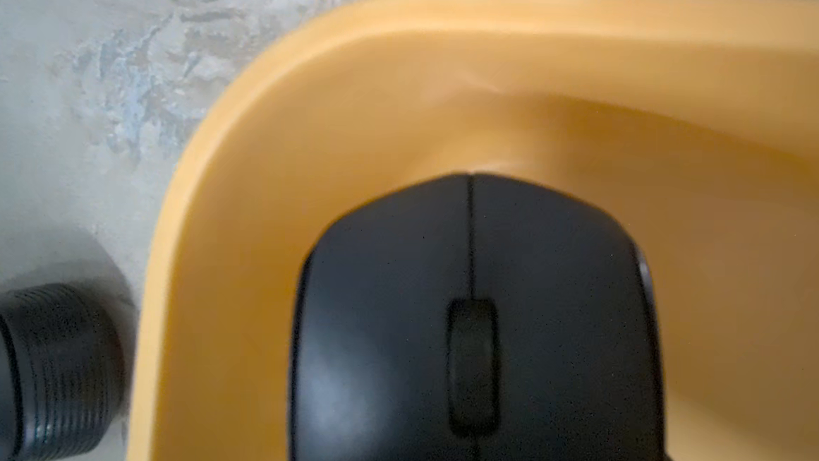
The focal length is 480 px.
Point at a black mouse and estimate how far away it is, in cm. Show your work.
Pixel: (429, 318)
Endpoints: (290, 406), (662, 404)
Size in pixels = √((662 − 290)² + (406 − 404)²) = 372 px
Real size ≈ 5.4 cm
Depth = focal length × real size / size in pixels = 480 × 5.4 / 372 = 7.0 cm
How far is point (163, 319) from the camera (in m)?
0.08
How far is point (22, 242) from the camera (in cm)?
19.7
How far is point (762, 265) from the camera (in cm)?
11.0
